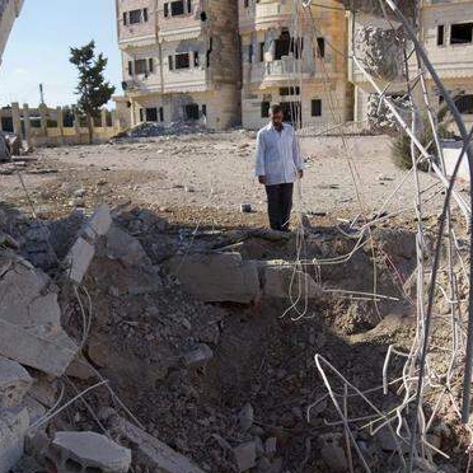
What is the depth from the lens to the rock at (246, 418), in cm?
424.6
